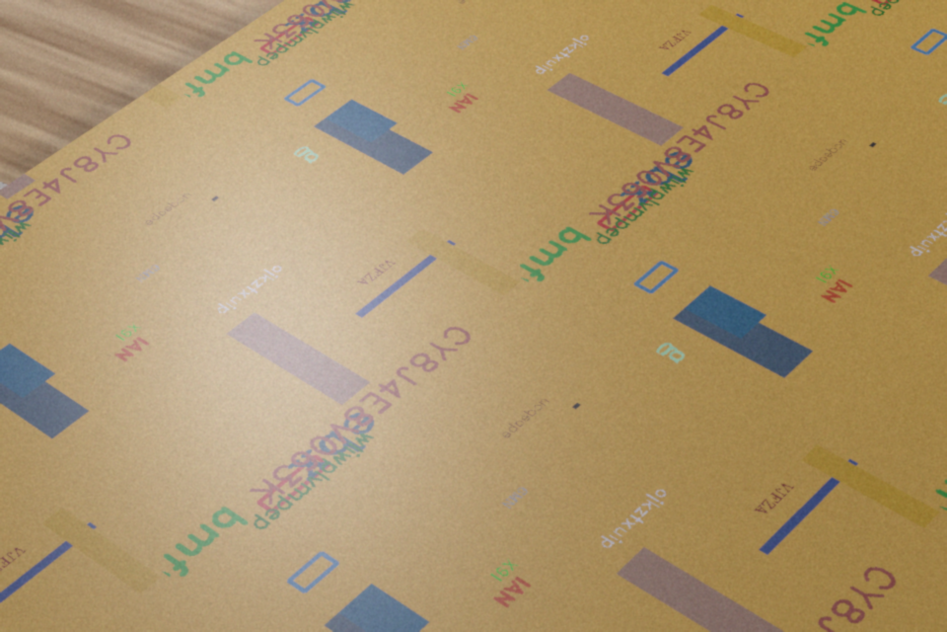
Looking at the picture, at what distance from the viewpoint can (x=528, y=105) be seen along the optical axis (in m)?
0.45

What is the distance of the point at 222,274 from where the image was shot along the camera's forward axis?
0.42 meters

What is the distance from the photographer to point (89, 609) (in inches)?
14.22

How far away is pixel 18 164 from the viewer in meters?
0.53

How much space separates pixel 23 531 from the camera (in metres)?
0.37

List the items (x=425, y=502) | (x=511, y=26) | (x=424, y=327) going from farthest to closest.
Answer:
(x=511, y=26) > (x=424, y=327) > (x=425, y=502)

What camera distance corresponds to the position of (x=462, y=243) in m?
0.42

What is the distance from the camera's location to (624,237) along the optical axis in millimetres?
419

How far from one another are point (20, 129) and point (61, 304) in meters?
0.14

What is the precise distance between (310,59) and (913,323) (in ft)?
0.45

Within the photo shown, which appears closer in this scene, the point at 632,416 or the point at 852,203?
the point at 632,416

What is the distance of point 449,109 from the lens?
449mm

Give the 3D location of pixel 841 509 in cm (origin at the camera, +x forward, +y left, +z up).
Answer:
(36.8, -5.9, -3.1)

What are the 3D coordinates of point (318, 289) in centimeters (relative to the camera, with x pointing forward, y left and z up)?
(41.3, 2.8, 0.5)

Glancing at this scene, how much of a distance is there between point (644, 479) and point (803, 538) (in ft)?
0.09

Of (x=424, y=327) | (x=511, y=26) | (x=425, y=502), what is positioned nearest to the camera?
(x=425, y=502)

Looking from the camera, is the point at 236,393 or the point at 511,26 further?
the point at 511,26

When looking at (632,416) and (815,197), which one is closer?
(632,416)

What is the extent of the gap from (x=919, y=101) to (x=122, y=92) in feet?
0.66

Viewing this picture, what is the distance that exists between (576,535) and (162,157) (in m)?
0.13

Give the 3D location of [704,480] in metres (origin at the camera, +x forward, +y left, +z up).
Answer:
(0.374, -0.038, -0.027)

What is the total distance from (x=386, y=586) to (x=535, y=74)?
0.13 m

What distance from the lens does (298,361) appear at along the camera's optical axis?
40.0 cm
